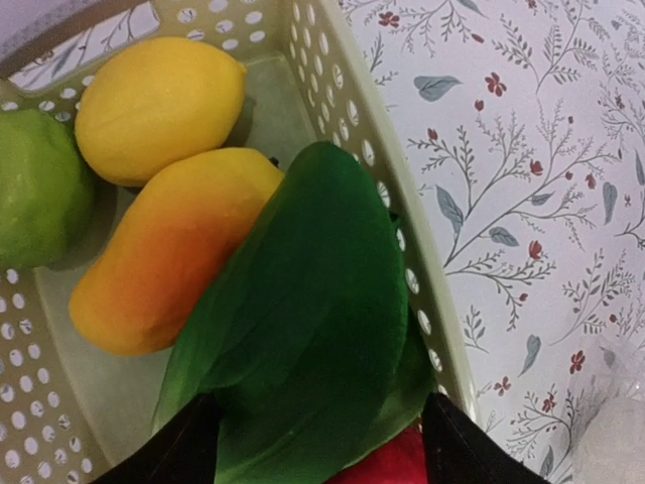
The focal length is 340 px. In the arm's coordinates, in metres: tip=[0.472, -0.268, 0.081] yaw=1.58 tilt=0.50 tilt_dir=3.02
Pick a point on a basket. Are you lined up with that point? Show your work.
Basket: at (77, 403)
Spot straight below the gripper: (320, 411)
Error right in the image ≈ -0.144 m
Error up in the image ≈ -0.046 m (as if seen from straight overhead; perspective puts the point's pixel above the landing spot)
Image right, in the arm's axes = (cos(yaw), sin(yaw)) = (cos(1.58), sin(1.58)) = (-0.009, 1.000)
Image up, in the arm's axes = (-sin(yaw), cos(yaw)) = (-1.000, -0.009)
Move = error right × image right + error up × image up = -0.144 × (-0.009, 1.000) + (-0.046) × (-1.000, -0.009) = (0.047, -0.144) m
New position = tip + move = (0.472, -0.268) + (0.047, -0.144) = (0.519, -0.412) m
Distance to move = √(0.047² + (-0.144)²) = 0.151 m
Lined up (within 0.02 m)? 0.151 ≥ 0.02, so no
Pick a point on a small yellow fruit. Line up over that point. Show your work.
Small yellow fruit: at (162, 105)
Spot straight below the gripper: (320, 411)
Error right in the image ≈ -0.059 m
Error up in the image ≈ 0.104 m
Image right, in the arm's axes = (cos(yaw), sin(yaw)) = (cos(1.58), sin(1.58)) = (-0.009, 1.000)
Image up, in the arm's axes = (-sin(yaw), cos(yaw)) = (-1.000, -0.009)
Move = error right × image right + error up × image up = -0.059 × (-0.009, 1.000) + 0.104 × (-1.000, -0.009) = (-0.103, -0.060) m
New position = tip + move = (0.472, -0.268) + (-0.103, -0.060) = (0.369, -0.328) m
Distance to move = √((-0.103)² + (-0.060)²) = 0.119 m
Lined up before moving (within 0.02 m)? 0.119 ≥ 0.02, so no
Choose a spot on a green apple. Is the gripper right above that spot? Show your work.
Green apple: at (45, 176)
Spot straight below the gripper: (320, 411)
Error right in the image ≈ -0.114 m
Error up in the image ≈ 0.079 m
Image right, in the arm's axes = (cos(yaw), sin(yaw)) = (cos(1.58), sin(1.58)) = (-0.009, 1.000)
Image up, in the arm's axes = (-sin(yaw), cos(yaw)) = (-1.000, -0.009)
Move = error right × image right + error up × image up = -0.114 × (-0.009, 1.000) + 0.079 × (-1.000, -0.009) = (-0.078, -0.115) m
New position = tip + move = (0.472, -0.268) + (-0.078, -0.115) = (0.394, -0.383) m
Distance to move = √((-0.078)² + (-0.115)²) = 0.139 m
Lined up (within 0.02 m)? 0.139 ≥ 0.02, so no
